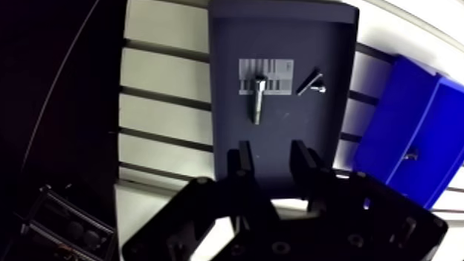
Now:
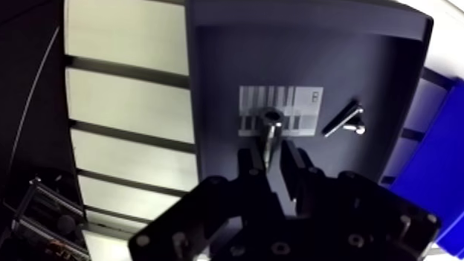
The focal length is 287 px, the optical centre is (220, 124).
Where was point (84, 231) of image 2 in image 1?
[115, 186]
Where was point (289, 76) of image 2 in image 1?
[272, 52]
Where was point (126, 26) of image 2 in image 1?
[168, 21]
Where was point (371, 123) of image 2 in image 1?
[330, 85]
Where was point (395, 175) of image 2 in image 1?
[361, 134]
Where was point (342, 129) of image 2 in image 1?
[309, 89]
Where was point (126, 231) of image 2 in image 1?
[150, 185]
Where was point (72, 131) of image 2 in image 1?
[120, 95]
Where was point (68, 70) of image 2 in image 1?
[124, 49]
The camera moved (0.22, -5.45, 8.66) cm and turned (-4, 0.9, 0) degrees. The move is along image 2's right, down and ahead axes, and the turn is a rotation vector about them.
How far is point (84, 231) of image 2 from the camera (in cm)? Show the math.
Match in image 1: (115, 186)
Lens distortion: too large to triangulate
Estimated depth ≈ 25.3 cm
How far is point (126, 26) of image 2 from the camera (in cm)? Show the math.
Match in image 1: (168, 21)
Lens distortion: too large to triangulate
Estimated depth ≈ 14.8 cm
